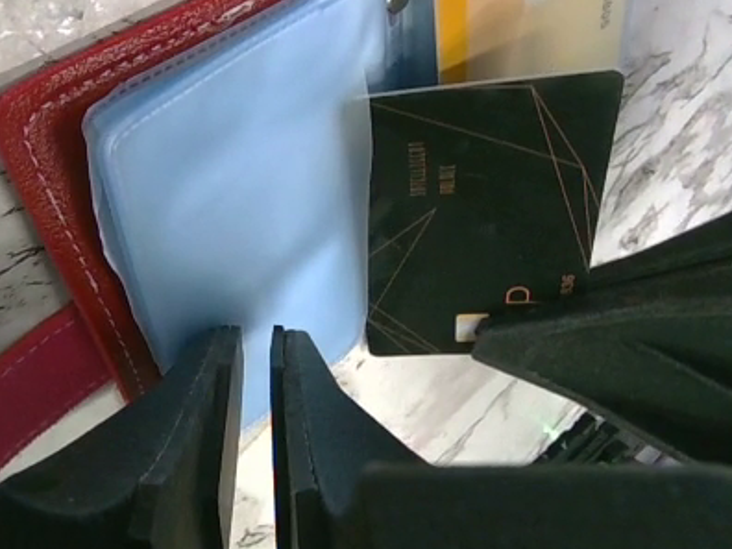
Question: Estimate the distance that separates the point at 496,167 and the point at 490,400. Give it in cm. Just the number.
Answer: 15.1

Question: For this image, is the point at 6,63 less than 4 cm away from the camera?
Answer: No.

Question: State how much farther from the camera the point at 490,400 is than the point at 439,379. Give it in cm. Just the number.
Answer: 4.4

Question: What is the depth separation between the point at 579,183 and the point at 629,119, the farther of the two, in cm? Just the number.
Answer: 8.3

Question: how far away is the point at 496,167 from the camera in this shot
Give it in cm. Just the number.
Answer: 16.2

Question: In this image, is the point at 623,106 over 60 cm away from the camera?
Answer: No.

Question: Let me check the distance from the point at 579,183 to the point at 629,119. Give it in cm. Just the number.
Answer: 9.8

